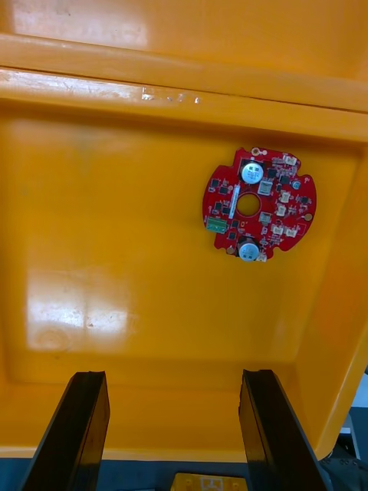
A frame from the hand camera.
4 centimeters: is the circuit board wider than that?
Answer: Yes.
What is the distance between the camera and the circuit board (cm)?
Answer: 24.3 centimeters.
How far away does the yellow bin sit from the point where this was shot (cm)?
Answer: 23.3 centimeters.
